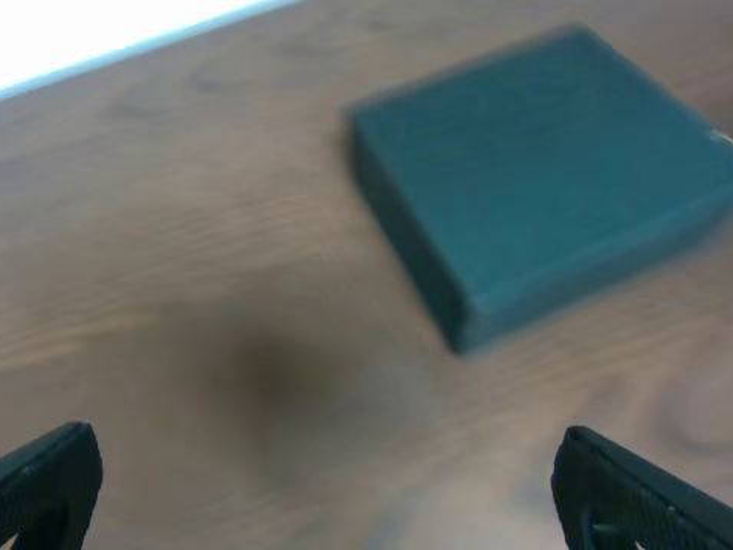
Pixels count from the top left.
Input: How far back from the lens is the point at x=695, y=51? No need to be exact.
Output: Maybe 50 centimetres.
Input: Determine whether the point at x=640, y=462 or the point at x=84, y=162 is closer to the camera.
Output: The point at x=640, y=462 is in front.
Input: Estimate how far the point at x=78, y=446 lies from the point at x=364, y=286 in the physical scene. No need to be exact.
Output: Straight line: 30 centimetres.
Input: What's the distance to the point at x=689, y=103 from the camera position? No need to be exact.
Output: 47 centimetres from the camera.
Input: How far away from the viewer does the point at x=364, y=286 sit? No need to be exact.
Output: Its depth is about 38 centimetres.
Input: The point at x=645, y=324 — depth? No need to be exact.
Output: Roughly 36 centimetres.
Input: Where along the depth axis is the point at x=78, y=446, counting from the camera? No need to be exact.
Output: About 8 centimetres.
